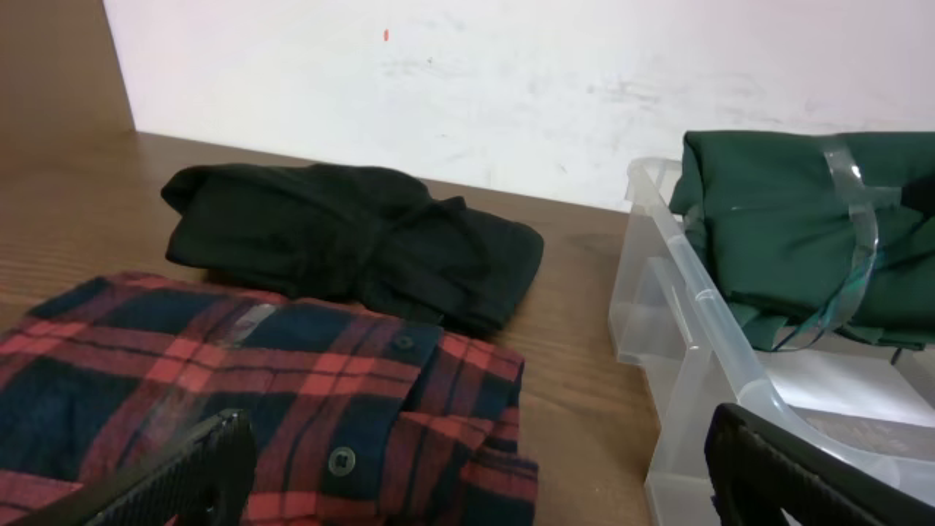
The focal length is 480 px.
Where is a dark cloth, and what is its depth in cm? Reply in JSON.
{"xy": [332, 233], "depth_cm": 35.1}
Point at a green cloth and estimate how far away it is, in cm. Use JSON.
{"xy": [757, 202], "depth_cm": 27.9}
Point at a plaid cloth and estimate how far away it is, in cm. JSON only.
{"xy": [148, 351], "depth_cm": 23.7}
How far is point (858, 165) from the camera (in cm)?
27.2
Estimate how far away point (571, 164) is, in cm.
58.5
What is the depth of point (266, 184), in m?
0.38
